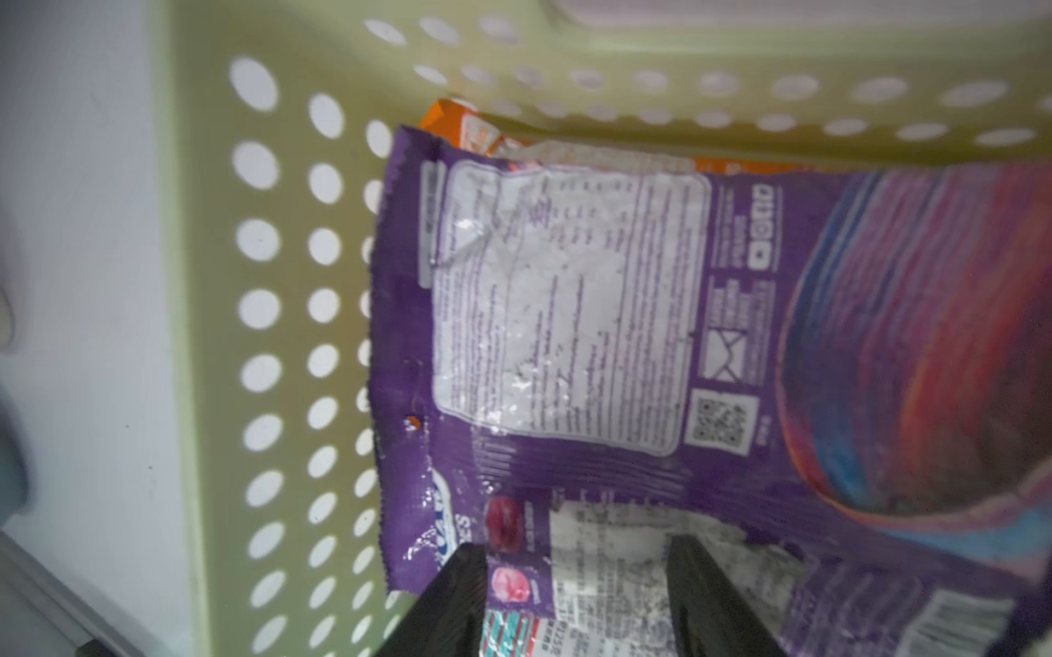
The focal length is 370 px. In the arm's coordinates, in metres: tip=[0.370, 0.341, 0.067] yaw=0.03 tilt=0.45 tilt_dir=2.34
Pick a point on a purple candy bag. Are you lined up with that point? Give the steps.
Purple candy bag: at (769, 352)
Going straight down, the gripper lands at: (557, 540)
Offset right in the image ≈ 0.048 m
Offset up in the image ≈ 0.050 m
Image right, in the arm's axes = (cos(yaw), sin(yaw)) = (cos(0.03), sin(0.03)) = (1.000, 0.030)
Image up, in the arm's axes = (-sin(yaw), cos(yaw)) = (-0.030, 1.000)
Move = offset right × image right + offset up × image up = 0.048 × (1.000, 0.030) + 0.050 × (-0.030, 1.000) = (0.046, 0.051) m
Goal = tip + move = (0.370, 0.341) + (0.046, 0.051) = (0.416, 0.392) m
Distance to move = √(0.046² + 0.051²) = 0.069 m
Lined up (within 0.02 m)? 0.069 ≥ 0.02, so no
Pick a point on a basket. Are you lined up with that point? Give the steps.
Basket: at (290, 83)
Going straight down, the gripper lands at: (557, 540)
Offset right in the image ≈ -0.057 m
Offset up in the image ≈ 0.105 m
Image right, in the arm's axes = (cos(yaw), sin(yaw)) = (cos(0.03), sin(0.03)) = (1.000, 0.030)
Image up, in the arm's axes = (-sin(yaw), cos(yaw)) = (-0.030, 1.000)
Move = offset right × image right + offset up × image up = -0.057 × (1.000, 0.030) + 0.105 × (-0.030, 1.000) = (-0.060, 0.103) m
Goal = tip + move = (0.370, 0.341) + (-0.060, 0.103) = (0.310, 0.444) m
Distance to move = √((-0.060)² + 0.103²) = 0.119 m
Lined up (within 0.02 m)? 0.119 ≥ 0.02, so no
